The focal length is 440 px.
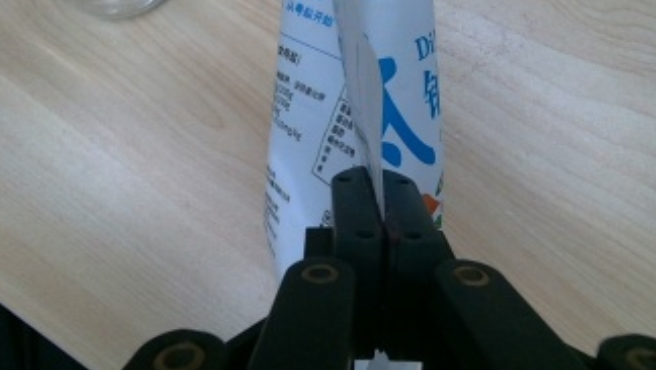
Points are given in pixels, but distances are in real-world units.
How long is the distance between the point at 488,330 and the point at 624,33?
0.199m

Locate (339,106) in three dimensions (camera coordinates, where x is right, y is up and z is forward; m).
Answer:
(0.003, 0.022, 0.122)

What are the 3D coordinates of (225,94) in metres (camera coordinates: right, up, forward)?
(-0.048, 0.043, 0.208)

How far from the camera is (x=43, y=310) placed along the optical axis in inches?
8.45

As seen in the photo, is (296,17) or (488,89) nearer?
(296,17)

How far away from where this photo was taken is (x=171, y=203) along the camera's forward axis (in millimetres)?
210

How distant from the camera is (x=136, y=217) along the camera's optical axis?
0.211 metres

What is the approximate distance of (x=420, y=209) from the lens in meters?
0.092

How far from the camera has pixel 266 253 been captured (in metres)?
0.208

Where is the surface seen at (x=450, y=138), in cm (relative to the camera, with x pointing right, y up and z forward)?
(5.7, 2.1, 20.3)

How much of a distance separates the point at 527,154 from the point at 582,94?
0.037 meters

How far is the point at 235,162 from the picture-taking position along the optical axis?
0.208m

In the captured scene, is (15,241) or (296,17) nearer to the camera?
(296,17)

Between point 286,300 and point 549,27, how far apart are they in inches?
7.60

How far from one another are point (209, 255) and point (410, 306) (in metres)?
0.148

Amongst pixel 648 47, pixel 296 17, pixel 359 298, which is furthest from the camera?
pixel 648 47

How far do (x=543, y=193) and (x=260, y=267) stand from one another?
136mm

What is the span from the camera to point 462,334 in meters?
0.061

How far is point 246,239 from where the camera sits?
0.208 metres

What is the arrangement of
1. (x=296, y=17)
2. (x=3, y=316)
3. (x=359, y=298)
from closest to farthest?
(x=359, y=298)
(x=296, y=17)
(x=3, y=316)

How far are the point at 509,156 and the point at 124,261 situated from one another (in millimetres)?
188

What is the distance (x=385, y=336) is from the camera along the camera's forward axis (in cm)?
8.2

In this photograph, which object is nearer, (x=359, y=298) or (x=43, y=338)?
(x=359, y=298)
